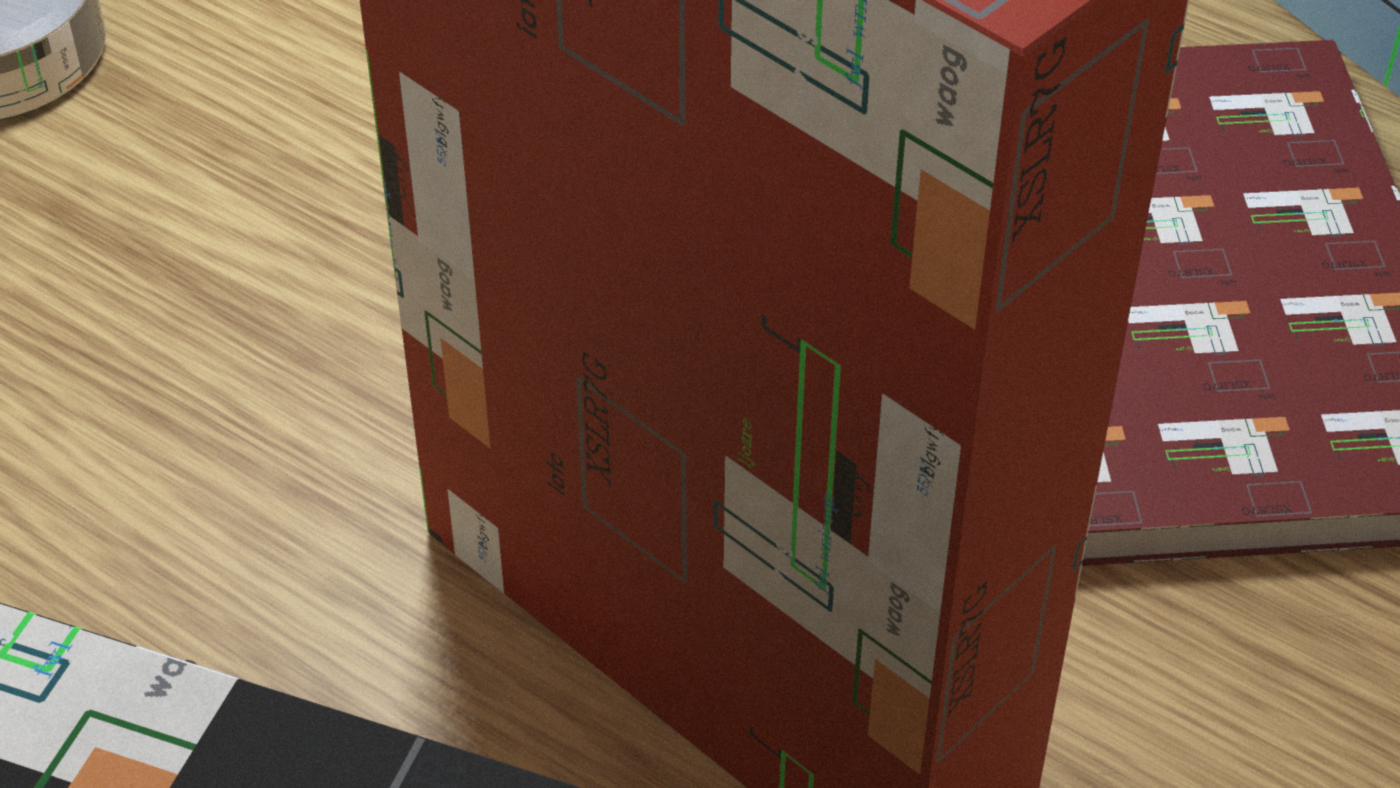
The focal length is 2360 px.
Euclidean the spot at pixel (573, 424)–the spot at pixel (512, 714) (inches): 4.1
depth at the spot at pixel (1073, 642) (inches): 26.6
depth excess of the spot at pixel (573, 424) over the spot at pixel (138, 655) (inches): 6.9
sensor-to-spot at pixel (382, 741) distance (inches): 16.2
farther from camera (the spot at pixel (512, 714) vs the spot at pixel (144, 749)): spot at pixel (512, 714)
camera range to the spot at pixel (915, 627) (inches): 21.0
